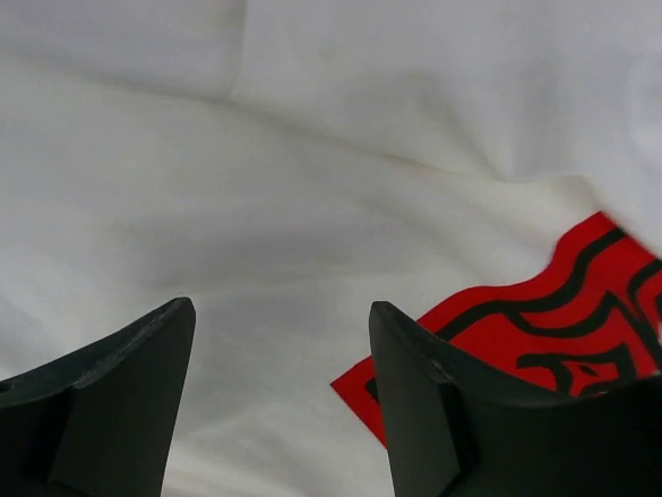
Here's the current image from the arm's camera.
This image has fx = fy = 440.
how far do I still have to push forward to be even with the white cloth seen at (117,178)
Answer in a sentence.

The forward distance from the fingertips along the gripper's pointing direction to the white cloth seen at (117,178) is 0.026 m.

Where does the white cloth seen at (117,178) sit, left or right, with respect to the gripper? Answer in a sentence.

To bring the tool in line with the white cloth seen at (117,178), nudge it left.

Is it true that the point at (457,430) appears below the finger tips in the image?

Yes.

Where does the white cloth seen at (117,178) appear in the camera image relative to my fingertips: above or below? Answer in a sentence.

In the camera image, the white cloth seen at (117,178) is above the fingertips.

